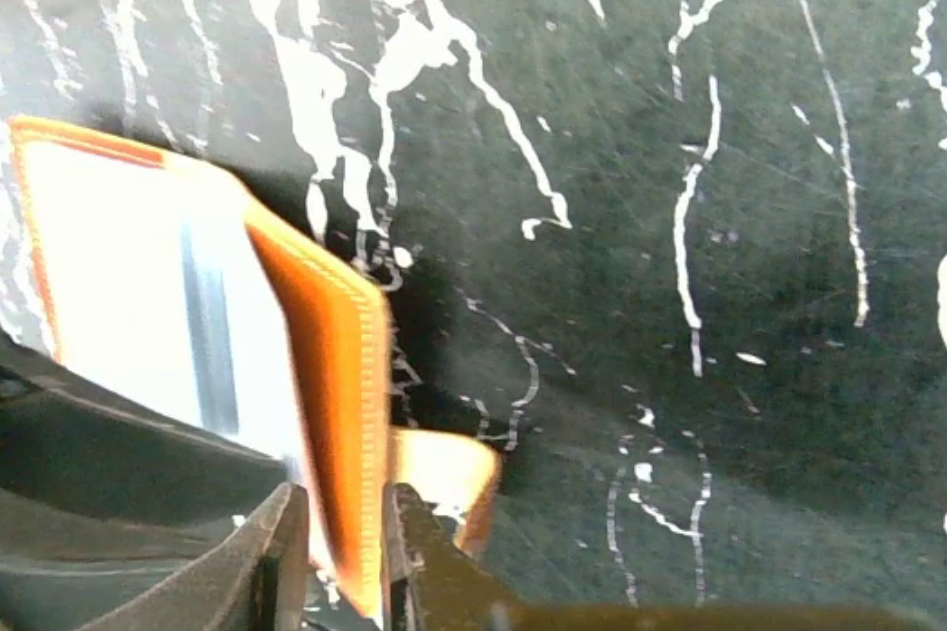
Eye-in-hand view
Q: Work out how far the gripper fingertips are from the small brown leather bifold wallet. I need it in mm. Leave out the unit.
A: 93
